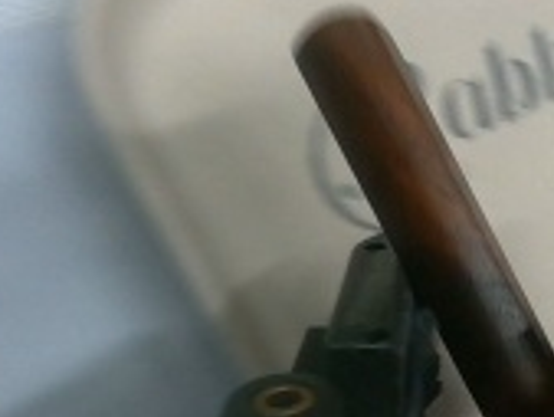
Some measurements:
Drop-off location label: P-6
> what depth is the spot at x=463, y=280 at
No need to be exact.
82 millimetres
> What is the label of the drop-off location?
The drop-off location is labelled P-6.
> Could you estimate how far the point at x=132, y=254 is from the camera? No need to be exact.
121 millimetres
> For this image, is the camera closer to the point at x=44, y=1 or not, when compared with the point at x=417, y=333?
no
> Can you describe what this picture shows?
A blurry close-up shows a brown rod-like object beside a dark gripper part, in front of a cream surface with grey lettering and a bluish-grey area to the left.
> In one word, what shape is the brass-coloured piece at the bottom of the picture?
ring
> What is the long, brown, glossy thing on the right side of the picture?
a brown rod or handle
